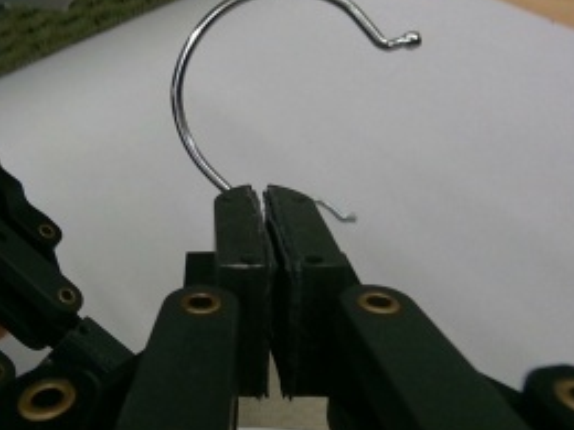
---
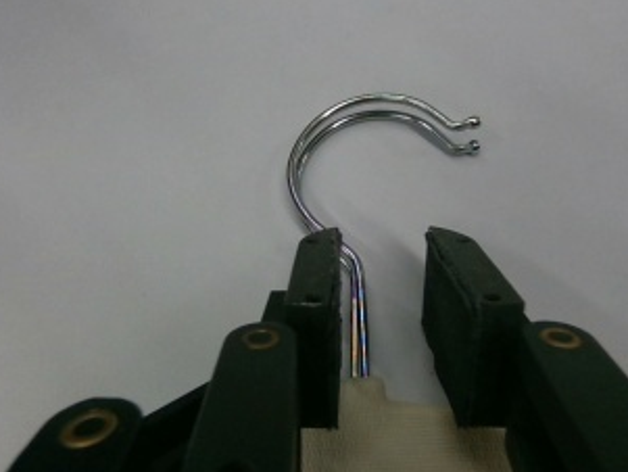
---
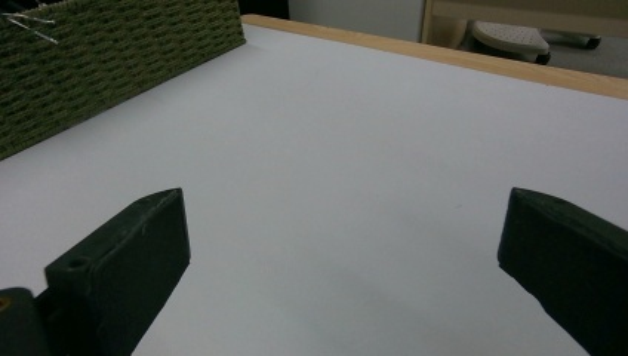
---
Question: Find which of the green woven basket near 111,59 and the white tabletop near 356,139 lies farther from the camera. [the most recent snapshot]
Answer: The green woven basket.

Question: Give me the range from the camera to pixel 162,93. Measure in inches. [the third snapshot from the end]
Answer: 12.3 inches.

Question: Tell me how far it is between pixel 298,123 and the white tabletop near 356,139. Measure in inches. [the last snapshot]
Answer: 2.7 inches.

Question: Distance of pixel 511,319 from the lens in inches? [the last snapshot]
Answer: 7.0 inches.

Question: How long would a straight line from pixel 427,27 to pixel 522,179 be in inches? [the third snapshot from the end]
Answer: 5.9 inches.

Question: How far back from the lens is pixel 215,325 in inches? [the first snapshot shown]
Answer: 3.0 inches.

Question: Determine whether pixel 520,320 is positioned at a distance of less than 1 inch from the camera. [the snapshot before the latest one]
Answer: Nope.

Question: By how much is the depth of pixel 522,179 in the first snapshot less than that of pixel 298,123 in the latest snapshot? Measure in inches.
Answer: 2.5 inches.

